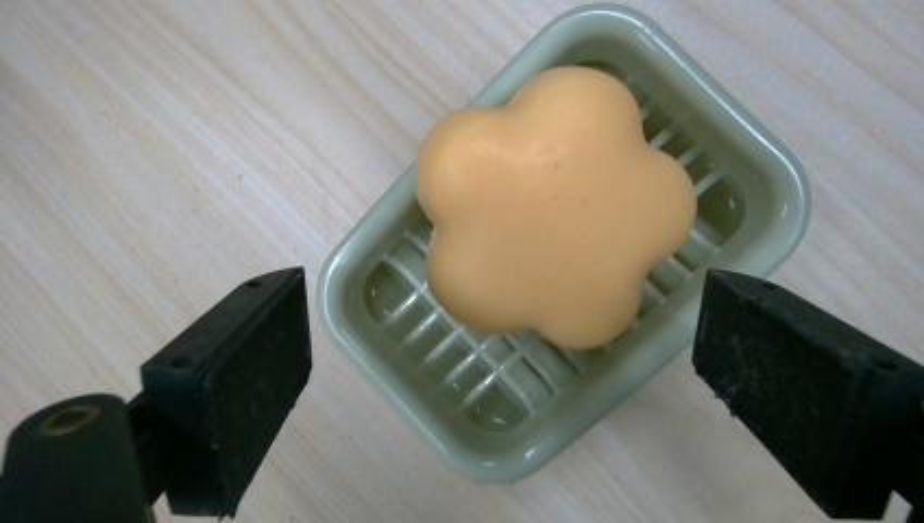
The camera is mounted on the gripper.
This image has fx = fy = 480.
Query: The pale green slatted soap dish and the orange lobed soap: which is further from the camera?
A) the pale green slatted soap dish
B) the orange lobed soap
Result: A)
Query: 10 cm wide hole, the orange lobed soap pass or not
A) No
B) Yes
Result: B)
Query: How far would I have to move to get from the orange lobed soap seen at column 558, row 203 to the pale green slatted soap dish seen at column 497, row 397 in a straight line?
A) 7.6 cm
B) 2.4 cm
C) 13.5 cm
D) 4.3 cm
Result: A)
